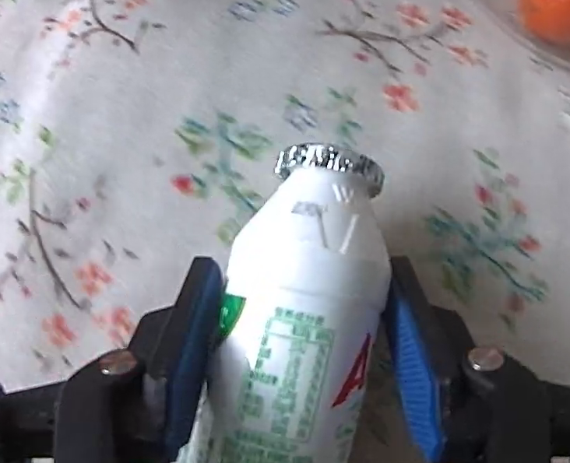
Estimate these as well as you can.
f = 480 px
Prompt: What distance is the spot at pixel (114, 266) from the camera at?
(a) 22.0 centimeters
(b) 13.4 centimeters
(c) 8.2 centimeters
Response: (b) 13.4 centimeters

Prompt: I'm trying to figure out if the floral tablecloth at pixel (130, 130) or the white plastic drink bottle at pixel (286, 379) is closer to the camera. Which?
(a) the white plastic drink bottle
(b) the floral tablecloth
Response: (a) the white plastic drink bottle

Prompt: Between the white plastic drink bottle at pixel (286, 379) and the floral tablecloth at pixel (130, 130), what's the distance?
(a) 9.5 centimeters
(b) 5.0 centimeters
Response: (a) 9.5 centimeters

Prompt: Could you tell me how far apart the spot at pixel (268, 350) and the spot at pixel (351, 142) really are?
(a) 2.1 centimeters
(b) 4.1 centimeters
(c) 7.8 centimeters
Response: (c) 7.8 centimeters

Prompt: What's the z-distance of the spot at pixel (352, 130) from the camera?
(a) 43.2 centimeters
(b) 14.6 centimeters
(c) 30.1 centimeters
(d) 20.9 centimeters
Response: (b) 14.6 centimeters

